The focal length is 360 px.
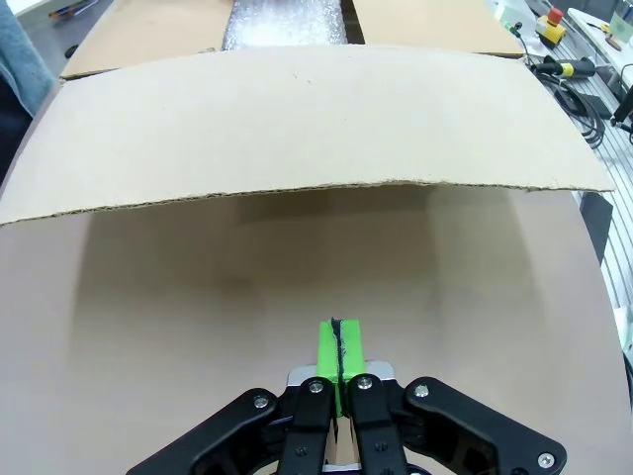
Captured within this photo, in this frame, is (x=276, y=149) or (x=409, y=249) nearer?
(x=276, y=149)

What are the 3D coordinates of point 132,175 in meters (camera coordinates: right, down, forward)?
(-0.078, -0.029, 0.138)

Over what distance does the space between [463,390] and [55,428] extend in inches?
11.35

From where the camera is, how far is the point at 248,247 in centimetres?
25.4

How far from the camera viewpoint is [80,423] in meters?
0.19

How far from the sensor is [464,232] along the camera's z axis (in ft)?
0.86

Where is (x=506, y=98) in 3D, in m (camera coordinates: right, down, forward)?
(0.113, -0.085, 0.179)

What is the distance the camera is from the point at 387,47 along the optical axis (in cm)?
20.3

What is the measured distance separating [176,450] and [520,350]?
0.23 meters

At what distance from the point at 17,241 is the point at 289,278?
261 millimetres

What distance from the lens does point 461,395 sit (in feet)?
0.31

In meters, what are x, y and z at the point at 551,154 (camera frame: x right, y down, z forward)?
(0.123, -0.045, 0.154)

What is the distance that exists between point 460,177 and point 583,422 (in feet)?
0.72

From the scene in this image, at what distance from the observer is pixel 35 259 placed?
245 millimetres

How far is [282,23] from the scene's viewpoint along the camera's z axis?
0.28 m

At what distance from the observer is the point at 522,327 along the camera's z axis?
8.90 inches

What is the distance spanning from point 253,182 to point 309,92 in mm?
67

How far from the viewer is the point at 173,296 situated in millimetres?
236

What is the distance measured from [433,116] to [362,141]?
0.146 feet

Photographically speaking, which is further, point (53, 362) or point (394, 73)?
point (53, 362)

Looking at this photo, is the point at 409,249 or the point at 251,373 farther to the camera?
the point at 409,249
